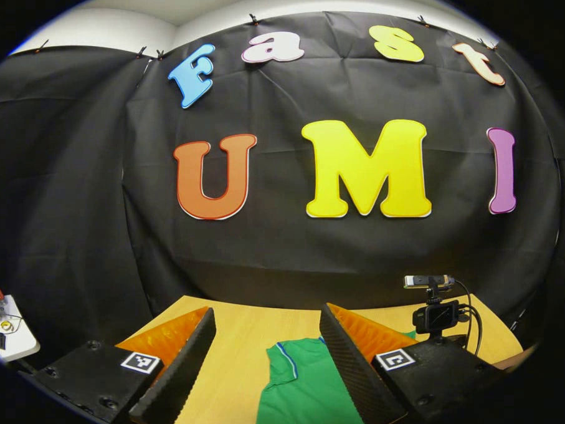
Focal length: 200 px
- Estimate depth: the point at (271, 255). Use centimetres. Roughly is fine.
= 56
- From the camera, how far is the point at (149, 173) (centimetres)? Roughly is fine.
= 61
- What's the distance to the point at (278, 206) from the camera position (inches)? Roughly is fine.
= 22
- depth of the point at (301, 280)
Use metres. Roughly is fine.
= 0.55
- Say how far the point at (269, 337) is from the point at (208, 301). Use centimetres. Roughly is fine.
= 27
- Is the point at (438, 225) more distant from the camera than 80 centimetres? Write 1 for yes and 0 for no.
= 0
